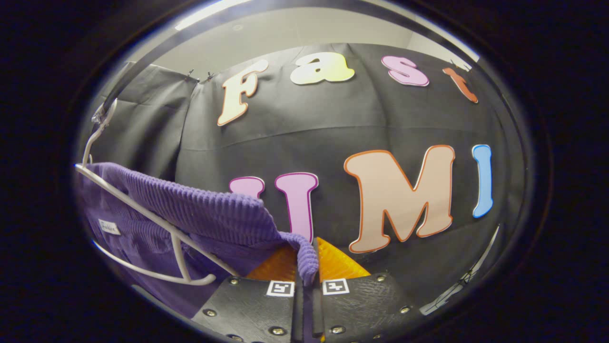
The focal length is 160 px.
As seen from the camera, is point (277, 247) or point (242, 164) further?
point (242, 164)

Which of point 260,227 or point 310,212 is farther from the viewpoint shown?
point 310,212

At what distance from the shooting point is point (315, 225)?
38.3 cm

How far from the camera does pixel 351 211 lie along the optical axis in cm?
36.3

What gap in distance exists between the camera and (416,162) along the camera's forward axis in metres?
0.33

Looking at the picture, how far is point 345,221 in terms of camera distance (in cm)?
36.4

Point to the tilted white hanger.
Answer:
(146,213)

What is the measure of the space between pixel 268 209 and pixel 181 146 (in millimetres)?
566

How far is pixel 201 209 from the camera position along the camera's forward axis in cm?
9.1

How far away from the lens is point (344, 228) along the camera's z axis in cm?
36.3

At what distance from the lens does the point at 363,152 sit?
0.34 metres

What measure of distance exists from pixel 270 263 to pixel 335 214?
0.30m

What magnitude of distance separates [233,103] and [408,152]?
0.68m

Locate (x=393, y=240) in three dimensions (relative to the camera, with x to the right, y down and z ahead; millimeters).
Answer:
(241, 202, 332)

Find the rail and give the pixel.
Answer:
[142, 66]

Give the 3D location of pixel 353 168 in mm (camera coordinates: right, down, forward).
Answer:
(115, -18, 350)

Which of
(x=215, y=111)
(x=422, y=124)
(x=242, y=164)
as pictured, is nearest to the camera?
(x=422, y=124)

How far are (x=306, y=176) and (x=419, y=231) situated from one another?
381 millimetres

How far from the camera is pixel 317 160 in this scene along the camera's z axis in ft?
1.31
